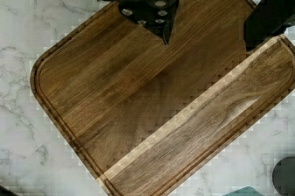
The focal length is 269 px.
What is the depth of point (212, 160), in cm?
44.3
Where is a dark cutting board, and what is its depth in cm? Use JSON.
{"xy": [142, 104], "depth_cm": 44.7}
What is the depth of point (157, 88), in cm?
45.0
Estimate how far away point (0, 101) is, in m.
0.465
